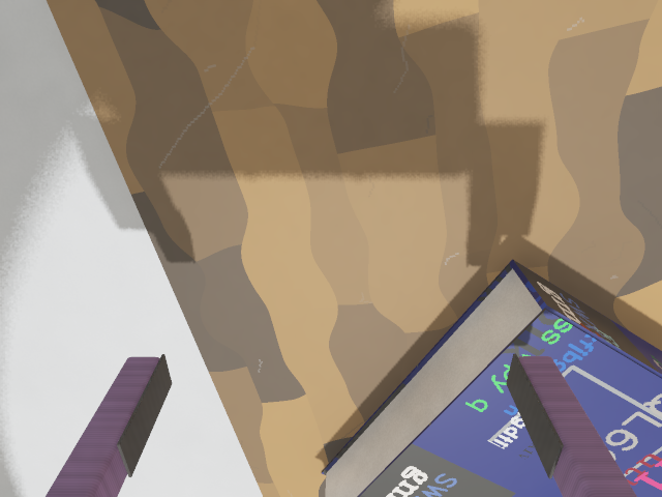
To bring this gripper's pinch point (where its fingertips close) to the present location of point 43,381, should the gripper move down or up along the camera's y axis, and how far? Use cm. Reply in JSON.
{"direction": "down", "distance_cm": 2.4}

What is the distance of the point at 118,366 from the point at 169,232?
72mm

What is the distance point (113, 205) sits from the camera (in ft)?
0.514

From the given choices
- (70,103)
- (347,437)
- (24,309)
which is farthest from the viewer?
(347,437)

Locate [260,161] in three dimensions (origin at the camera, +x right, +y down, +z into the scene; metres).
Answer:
(-0.024, -0.029, 0.147)

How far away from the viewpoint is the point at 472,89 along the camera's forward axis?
0.135 meters

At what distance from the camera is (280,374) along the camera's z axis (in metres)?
0.187

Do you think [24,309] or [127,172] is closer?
[127,172]

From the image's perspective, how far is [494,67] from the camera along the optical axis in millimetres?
132

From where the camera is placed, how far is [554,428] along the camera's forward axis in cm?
10.2

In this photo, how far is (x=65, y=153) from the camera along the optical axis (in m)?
0.149

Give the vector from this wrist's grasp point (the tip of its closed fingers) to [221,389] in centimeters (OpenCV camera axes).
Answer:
(-5.0, 2.7, 6.5)

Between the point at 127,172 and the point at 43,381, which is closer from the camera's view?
the point at 127,172

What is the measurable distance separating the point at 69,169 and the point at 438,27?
12.9 cm

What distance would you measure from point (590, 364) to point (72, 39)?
190 mm

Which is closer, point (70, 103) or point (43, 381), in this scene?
point (70, 103)

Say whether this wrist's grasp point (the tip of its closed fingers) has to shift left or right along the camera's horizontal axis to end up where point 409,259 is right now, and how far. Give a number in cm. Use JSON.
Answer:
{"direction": "right", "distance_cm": 2.7}

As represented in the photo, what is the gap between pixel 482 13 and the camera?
12.6 centimetres

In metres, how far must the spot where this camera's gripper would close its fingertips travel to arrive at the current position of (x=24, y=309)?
0.137

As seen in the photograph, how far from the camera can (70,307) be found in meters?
0.177

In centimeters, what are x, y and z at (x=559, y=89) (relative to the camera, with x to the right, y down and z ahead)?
(7.0, -4.9, 13.4)

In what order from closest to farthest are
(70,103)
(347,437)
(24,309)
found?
(70,103)
(24,309)
(347,437)

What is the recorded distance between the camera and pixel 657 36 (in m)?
0.127

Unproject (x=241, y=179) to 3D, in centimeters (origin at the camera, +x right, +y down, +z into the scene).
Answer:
(-3.1, -2.4, 15.0)

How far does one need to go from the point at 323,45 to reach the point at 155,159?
0.219 feet

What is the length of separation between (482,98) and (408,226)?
0.155ft
